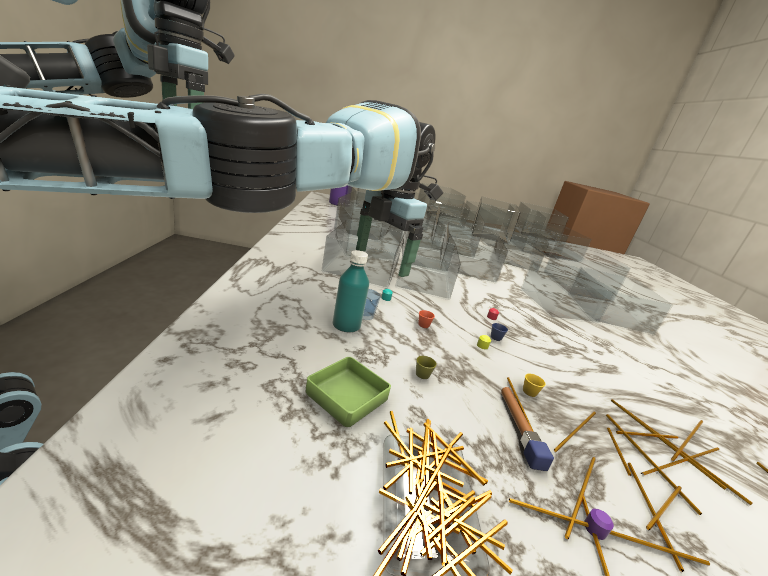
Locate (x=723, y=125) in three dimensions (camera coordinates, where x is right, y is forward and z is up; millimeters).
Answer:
(1999, 2118, 957)

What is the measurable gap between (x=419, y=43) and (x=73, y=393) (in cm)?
264.4

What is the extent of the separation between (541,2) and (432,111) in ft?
2.96

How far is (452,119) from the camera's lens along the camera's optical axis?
8.380 ft

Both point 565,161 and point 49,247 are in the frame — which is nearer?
point 49,247

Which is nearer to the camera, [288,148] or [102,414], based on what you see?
[288,148]

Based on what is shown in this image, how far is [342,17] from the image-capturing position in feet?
7.57

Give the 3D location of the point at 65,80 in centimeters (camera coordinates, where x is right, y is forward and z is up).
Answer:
(-61.0, 68.9, 39.8)

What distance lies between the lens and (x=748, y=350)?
1.01 meters

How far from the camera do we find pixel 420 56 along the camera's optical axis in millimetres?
2396

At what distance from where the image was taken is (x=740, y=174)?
1968mm

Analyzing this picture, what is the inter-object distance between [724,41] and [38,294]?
4.10 metres

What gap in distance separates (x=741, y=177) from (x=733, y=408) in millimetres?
1961

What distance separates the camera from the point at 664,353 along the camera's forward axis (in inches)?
34.65

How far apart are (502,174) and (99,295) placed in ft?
8.85

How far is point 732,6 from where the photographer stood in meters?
2.20

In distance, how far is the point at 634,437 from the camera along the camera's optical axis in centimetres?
57.1

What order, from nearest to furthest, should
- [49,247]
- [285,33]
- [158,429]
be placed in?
1. [158,429]
2. [49,247]
3. [285,33]

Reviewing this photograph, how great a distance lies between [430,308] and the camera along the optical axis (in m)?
0.85

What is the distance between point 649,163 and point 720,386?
8.157 feet

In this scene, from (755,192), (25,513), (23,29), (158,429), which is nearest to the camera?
(25,513)

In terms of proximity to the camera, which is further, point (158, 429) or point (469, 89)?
point (469, 89)

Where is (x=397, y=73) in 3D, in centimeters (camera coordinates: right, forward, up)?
(9.1, 243.6, 145.3)
